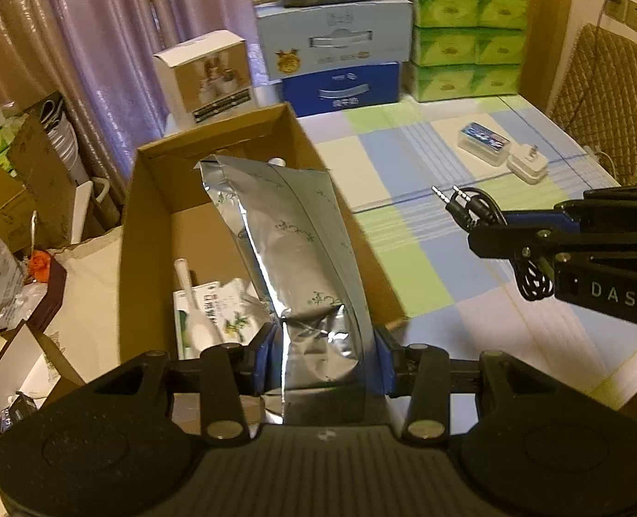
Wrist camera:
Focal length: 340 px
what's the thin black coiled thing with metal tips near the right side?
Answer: a bundled black cable
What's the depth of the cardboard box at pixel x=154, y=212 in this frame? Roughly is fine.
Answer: The camera is 41 cm from the cardboard box at pixel x=154, y=212.
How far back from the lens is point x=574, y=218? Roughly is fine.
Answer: Its depth is about 15 cm.
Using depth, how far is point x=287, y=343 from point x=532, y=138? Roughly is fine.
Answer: They're about 67 cm apart.
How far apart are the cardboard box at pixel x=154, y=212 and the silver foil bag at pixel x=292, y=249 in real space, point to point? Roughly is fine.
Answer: About 37 cm.
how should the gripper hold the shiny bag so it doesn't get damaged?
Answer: grip it gently from both sides
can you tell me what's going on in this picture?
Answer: a black gripper is holding a shiny silver bag over an open cardboard box, next to a table with a checkered cloth, stacked boxes and green packs on it.
